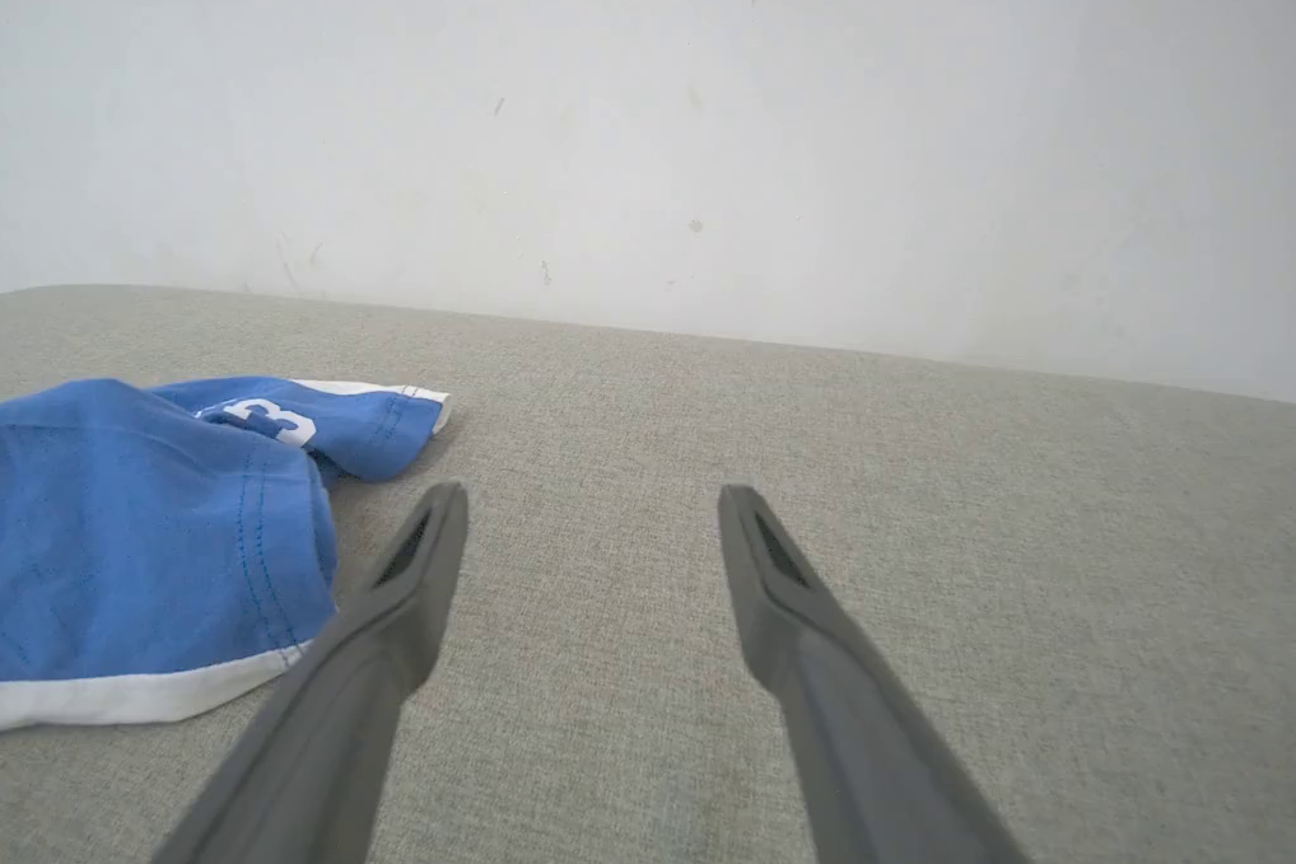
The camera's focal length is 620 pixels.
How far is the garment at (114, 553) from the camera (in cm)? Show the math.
Actual span ≈ 10.3 cm
Edge pixels: (103, 379), (125, 722)
Apparent span = √((125 − 103)² + (722 − 379)²) = 344 px
Depth = focal length × actual span / apparent span = 620 × 10.3 / 344 = 18.6 cm
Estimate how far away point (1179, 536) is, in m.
0.24
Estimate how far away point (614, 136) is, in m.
0.46
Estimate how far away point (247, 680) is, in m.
0.18
